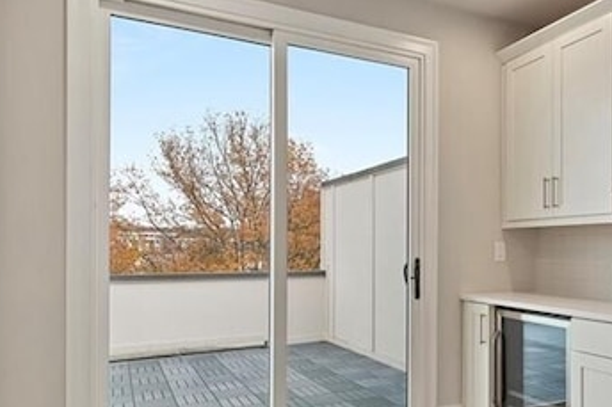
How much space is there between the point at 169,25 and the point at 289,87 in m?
0.64

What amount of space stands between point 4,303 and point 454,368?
2392 mm

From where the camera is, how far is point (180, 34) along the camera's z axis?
9.78 feet

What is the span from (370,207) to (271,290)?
960 millimetres

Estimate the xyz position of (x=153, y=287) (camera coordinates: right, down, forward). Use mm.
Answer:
(-858, 496, 3283)

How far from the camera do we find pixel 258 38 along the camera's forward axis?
3016mm

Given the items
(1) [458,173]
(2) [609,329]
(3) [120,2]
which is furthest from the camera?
(1) [458,173]

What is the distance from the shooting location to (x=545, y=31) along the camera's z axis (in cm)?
304

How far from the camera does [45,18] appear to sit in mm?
2582

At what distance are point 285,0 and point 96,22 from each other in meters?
0.93

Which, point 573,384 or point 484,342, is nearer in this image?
point 573,384

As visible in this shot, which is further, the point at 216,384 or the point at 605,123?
the point at 216,384

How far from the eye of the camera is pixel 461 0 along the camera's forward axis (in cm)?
330

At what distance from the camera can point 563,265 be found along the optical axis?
3.25m

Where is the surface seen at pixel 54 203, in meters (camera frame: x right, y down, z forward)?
(-1.06, 0.01, 2.54)

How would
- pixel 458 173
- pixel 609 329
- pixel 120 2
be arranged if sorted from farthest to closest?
pixel 458 173 → pixel 120 2 → pixel 609 329

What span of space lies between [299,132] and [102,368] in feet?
5.04

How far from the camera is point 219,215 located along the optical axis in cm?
311

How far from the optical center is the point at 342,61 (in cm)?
324

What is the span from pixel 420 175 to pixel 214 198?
121 cm

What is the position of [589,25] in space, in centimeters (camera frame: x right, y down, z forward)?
(150, -94, 276)

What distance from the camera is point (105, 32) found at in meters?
2.71

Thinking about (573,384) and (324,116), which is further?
(324,116)
